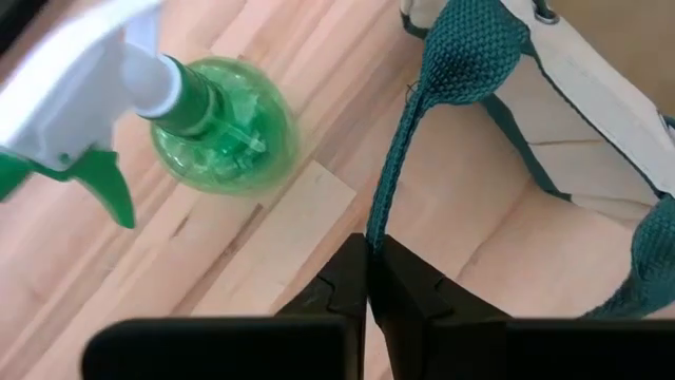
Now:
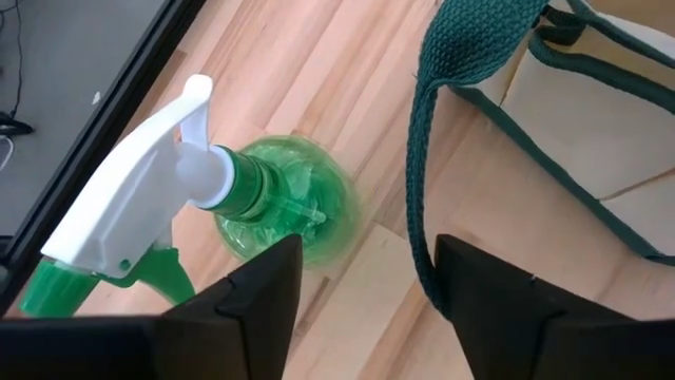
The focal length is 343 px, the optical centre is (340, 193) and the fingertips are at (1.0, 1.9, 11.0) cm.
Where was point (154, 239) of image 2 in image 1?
[95, 139]
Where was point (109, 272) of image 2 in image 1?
[48, 163]
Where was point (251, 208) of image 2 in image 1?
[194, 125]
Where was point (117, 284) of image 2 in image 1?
[54, 177]
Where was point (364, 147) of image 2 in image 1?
[310, 85]
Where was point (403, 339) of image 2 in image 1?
[322, 265]
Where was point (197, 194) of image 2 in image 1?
[140, 101]
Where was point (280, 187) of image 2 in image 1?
[224, 110]
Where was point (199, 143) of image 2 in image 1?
[147, 48]
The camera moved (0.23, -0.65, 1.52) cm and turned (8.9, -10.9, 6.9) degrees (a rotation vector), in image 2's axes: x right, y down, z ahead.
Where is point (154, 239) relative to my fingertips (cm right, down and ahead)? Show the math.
Match in image 1: (95, 139)
Lens distortion: small, but there's too little parallax to triangulate reliably
Depth by eye ≈ 12.1 cm
Right of the camera = (x − centre x) × depth ÷ focal length = (154 − 340) × 12.1 ÷ 343 = -6.6 cm
Down from the camera = (y − centre y) × depth ÷ focal length = (239 − 193) × 12.1 ÷ 343 = 1.6 cm
Offset = (right, down, depth) − fingertips = (-6.6, 1.6, 12.1) − (1.0, 1.9, 11.0) = (-7.6, -0.3, 1.1) cm
Between the fingers? no
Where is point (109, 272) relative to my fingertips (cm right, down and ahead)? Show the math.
Match in image 1: (48, 163)
Lens distortion: small
Corrected for the turn = (48, 163) rotated by (-8.9, 10.9, -6.9) degrees = (146, 244)
Disparity in x = 146 − 109 = 37 px
Pixels from centre = 146 − 340 = -194 px
Depth = (focal length × move right − pixels from centre × move ahead) ÷ disparity = (343 × 0.23 − (-194) × 1.52) ÷ 37 = (78.89 − (-294.88)) ÷ 37 = 373.77 ÷ 37 = 10.1 cm
Right of the camera = (x − centre x) × depth ÷ focal length = (109 − 340) × 10.1 ÷ 343 = -6.8 cm
Down from the camera = (y − centre y) × depth ÷ focal length = (272 − 193) × 10.1 ÷ 343 = 2.3 cm
Offset = (right, down, depth) − fingertips = (-6.8, 2.3, 10.1) − (1.0, 1.9, 11.0) = (-7.8, 0.4, -0.9) cm
Between the fingers? no
